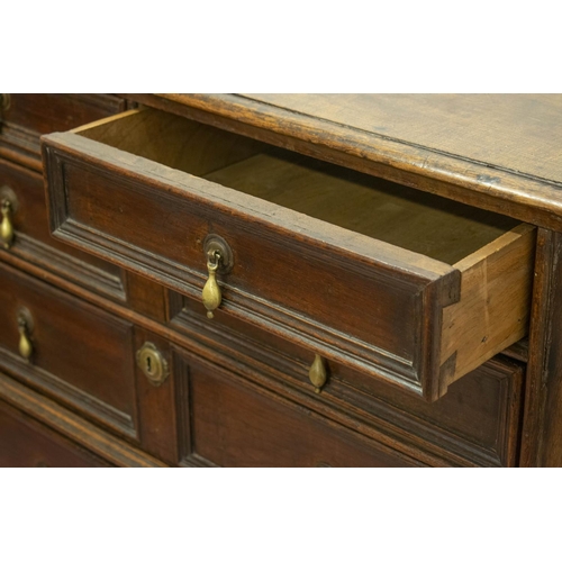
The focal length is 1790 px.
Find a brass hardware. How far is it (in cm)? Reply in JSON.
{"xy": [214, 266], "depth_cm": 133.7}
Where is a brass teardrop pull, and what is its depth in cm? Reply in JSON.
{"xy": [211, 284], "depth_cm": 134.1}
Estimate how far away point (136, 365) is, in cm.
169.2
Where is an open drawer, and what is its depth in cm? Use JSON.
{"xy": [296, 244], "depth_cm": 127.7}
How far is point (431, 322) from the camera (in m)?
1.222
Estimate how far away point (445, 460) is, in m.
1.436
